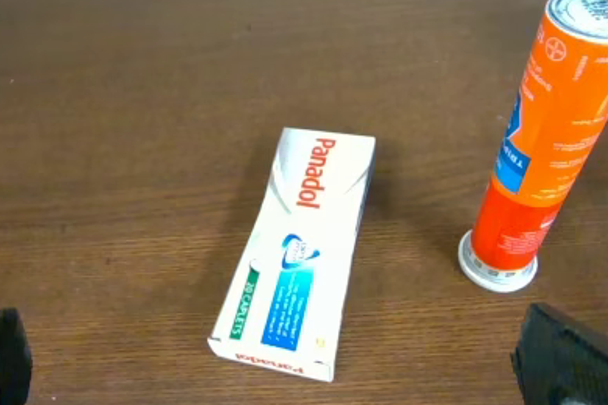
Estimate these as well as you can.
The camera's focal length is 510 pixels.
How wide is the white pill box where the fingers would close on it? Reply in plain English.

Around 46 mm, I'd say.

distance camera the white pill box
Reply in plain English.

The camera is 203 mm from the white pill box.

